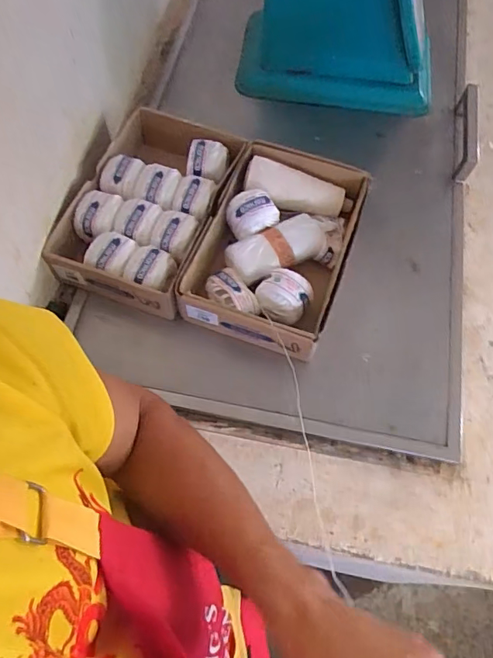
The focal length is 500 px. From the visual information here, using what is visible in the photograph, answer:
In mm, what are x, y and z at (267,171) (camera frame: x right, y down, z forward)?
(32, -238, 757)

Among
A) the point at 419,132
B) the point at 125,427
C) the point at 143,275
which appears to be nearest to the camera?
the point at 125,427

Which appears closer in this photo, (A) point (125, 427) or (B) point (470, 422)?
(A) point (125, 427)

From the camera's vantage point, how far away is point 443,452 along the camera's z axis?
0.652 metres

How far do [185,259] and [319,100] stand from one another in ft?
1.358

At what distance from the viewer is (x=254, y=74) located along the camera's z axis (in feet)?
2.940

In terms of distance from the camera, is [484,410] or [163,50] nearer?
[484,410]

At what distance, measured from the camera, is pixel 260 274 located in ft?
2.281

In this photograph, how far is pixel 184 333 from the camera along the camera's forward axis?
28.11 inches

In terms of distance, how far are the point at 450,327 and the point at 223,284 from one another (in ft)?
1.122

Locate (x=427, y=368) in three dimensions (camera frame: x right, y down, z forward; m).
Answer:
(0.254, 0.056, 0.705)

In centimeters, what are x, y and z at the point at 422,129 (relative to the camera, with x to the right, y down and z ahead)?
(30.6, -34.7, 87.6)

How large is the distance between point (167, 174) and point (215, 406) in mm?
339

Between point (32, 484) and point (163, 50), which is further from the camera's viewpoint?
point (163, 50)

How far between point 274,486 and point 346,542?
4.32 inches

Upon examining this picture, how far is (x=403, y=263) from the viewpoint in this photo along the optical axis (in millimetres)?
779

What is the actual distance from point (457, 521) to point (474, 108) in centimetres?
68.5

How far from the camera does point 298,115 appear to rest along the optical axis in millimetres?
891

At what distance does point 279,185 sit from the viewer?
2.491 ft

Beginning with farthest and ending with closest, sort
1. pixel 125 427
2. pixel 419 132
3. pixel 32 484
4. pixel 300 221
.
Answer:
1. pixel 419 132
2. pixel 300 221
3. pixel 125 427
4. pixel 32 484

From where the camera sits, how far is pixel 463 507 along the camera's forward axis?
0.644 m

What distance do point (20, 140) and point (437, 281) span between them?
59.9cm

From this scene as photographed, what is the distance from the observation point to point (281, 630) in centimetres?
32.8
